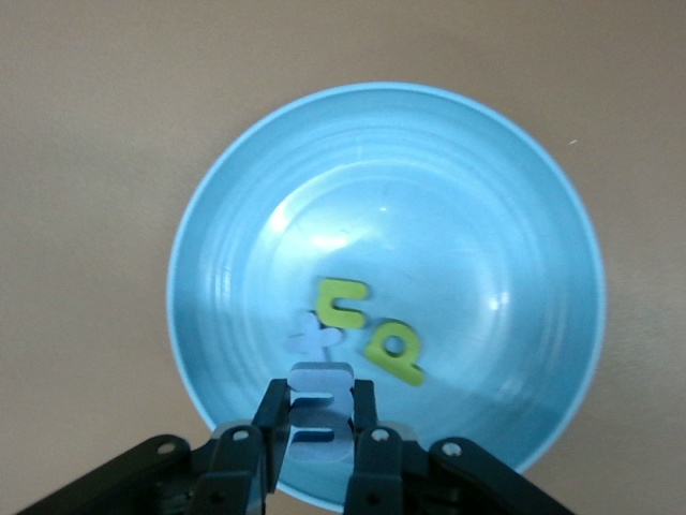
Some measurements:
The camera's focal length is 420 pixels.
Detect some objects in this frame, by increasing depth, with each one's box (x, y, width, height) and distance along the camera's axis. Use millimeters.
1. green foam letter: [364, 321, 60, 65]; 203 mm
2. blue plastic bowl: [167, 83, 439, 427]; 205 mm
3. green foam letter: [316, 278, 53, 50]; 206 mm

